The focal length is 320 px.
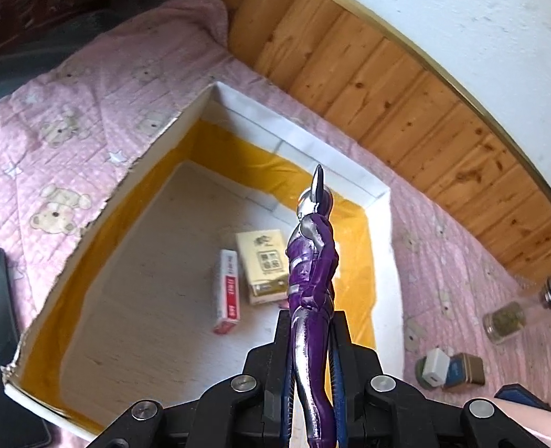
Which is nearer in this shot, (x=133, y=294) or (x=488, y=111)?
(x=133, y=294)

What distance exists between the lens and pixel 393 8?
0.451m

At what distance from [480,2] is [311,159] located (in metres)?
0.443

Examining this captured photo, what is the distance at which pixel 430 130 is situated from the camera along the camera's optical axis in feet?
1.847

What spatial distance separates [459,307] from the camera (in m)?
0.485

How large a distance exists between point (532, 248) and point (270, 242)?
0.694 m

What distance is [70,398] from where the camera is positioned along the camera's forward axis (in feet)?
0.610

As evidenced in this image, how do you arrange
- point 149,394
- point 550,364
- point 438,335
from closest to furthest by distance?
1. point 149,394
2. point 438,335
3. point 550,364

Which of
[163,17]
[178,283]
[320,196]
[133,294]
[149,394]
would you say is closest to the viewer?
[320,196]

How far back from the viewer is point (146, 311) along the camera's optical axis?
0.263 meters

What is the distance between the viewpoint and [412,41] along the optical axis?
0.478 meters

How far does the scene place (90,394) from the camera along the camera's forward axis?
198 millimetres

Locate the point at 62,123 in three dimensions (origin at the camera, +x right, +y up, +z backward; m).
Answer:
(-0.265, 0.124, -0.323)

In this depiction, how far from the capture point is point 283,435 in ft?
0.213

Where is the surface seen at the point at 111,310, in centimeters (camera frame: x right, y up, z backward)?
(-14.3, -7.2, -24.7)

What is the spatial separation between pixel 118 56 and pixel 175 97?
0.129 m

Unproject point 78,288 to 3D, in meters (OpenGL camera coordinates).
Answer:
(-0.131, -0.040, -0.184)

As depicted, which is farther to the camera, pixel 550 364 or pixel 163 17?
pixel 550 364

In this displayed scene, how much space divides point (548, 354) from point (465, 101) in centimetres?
68.5

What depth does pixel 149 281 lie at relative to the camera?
11.03 inches

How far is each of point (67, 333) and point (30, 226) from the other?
0.133 m

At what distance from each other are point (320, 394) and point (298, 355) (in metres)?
0.013

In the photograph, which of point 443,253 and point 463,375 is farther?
point 443,253
